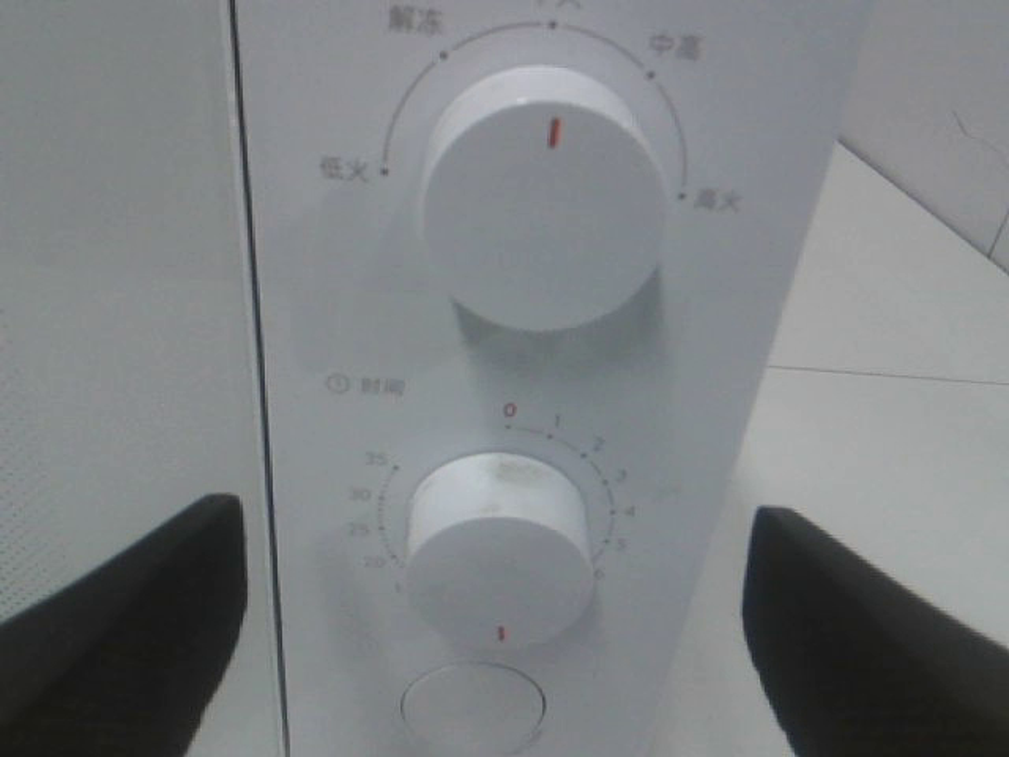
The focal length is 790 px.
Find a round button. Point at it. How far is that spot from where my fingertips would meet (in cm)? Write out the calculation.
Where the fingertips would meet: at (538, 617), depth ≈ 11.6 cm
Round button: at (475, 712), depth ≈ 19.2 cm
Ahead = object depth - fingertip depth = 19.2 - 11.6 = 7.6 cm
Right of the fingertips ≈ -1.2 cm
Down from the fingertips ≈ 4.8 cm
Straight-line distance = √(ahead² + right² + down²) = √(7.6² + (-1.2)² + 4.8²) = 9.1 cm
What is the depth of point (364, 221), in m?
0.126
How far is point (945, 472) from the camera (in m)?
0.358
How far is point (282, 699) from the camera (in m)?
0.186
